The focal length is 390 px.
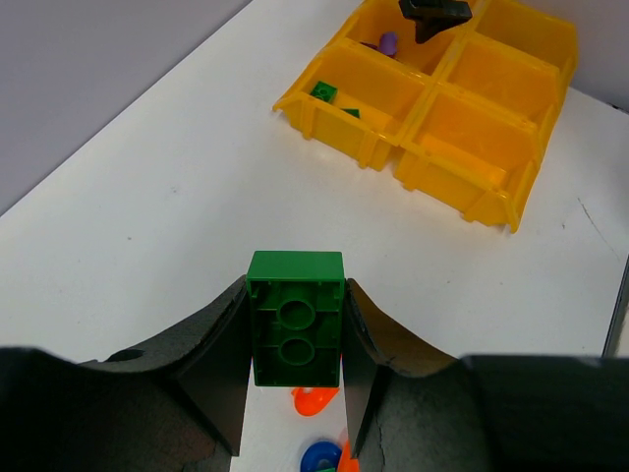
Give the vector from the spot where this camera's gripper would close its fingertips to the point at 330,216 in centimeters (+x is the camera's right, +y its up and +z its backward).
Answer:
(2.9, 4.5, -34.8)

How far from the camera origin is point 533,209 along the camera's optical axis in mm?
529

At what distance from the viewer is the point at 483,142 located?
1.744 feet

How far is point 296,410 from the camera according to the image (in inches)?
15.71

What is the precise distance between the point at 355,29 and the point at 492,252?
399mm

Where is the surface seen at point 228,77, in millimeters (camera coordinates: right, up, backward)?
(-129, 245, -583)

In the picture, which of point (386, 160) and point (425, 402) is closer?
point (425, 402)

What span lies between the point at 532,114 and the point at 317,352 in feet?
2.002

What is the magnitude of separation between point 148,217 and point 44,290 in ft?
0.452

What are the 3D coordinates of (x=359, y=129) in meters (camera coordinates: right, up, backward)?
(0.057, 0.134, -0.471)

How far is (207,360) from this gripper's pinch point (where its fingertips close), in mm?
72

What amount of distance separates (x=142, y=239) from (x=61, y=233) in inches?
3.77

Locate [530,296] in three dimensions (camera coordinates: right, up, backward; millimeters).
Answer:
(270, -72, -475)

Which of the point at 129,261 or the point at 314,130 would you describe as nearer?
the point at 129,261

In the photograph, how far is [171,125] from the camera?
1.758 feet

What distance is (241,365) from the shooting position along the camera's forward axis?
11.2 centimetres

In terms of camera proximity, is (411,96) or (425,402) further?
(411,96)

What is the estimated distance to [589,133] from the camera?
0.599m

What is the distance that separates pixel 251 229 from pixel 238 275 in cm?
6.2

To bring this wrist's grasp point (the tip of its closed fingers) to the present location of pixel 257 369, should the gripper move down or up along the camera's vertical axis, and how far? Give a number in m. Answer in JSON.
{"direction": "down", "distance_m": 0.029}

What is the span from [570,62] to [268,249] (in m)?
0.556

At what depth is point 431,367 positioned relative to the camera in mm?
66

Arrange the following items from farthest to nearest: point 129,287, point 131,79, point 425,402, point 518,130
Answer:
point 131,79 → point 518,130 → point 129,287 → point 425,402

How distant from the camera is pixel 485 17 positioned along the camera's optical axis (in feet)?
2.010

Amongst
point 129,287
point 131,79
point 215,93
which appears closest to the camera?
point 129,287

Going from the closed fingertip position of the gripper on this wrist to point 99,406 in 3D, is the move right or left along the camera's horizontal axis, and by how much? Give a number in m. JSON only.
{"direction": "left", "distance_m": 0.020}

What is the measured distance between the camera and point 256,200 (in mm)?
498
